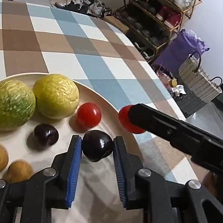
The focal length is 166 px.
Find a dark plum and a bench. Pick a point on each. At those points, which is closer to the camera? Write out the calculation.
Dark plum: at (97, 145), depth ≈ 12.0 cm
Bench: at (15, 37), depth ≈ 24.9 cm
Compare the depths: 12.0 < 24.9
Closer to the camera: dark plum
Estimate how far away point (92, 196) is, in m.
0.151
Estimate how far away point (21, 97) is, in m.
0.136
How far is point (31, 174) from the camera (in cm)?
12.0
